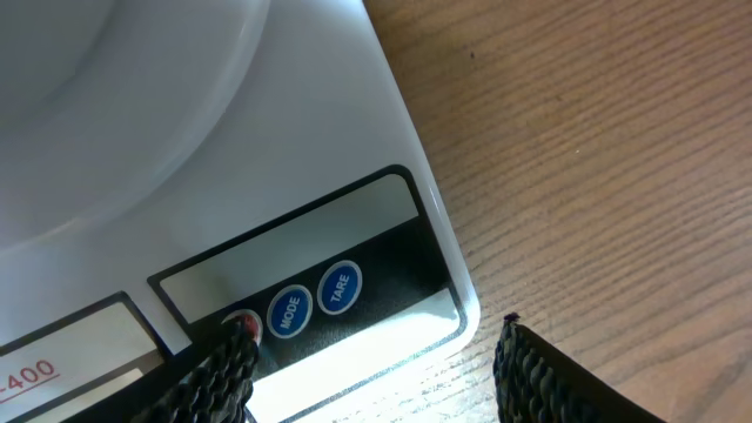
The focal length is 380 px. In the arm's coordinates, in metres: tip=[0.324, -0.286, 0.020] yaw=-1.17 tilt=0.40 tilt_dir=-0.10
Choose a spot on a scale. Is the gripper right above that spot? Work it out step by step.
Scale: at (220, 192)
Spot straight below the gripper: (368, 330)
Error right in the picture ≈ -0.036 m
Error up in the picture ≈ 0.038 m
Picture right, in the arm's axes = (cos(yaw), sin(yaw)) = (cos(-1.17), sin(-1.17)) = (0.390, -0.921)
Picture up, in the arm's axes = (-sin(yaw), cos(yaw)) = (0.921, 0.390)
Move = error right × picture right + error up × picture up = -0.036 × (0.390, -0.921) + 0.038 × (0.921, 0.390) = (0.021, 0.048) m
Goal = tip + move = (0.324, -0.286) + (0.021, 0.048) = (0.345, -0.238) m
Length of the move = √(0.021² + 0.048²) = 0.052 m
Lined up (within 0.02 m)? 0.052 ≥ 0.02, so no
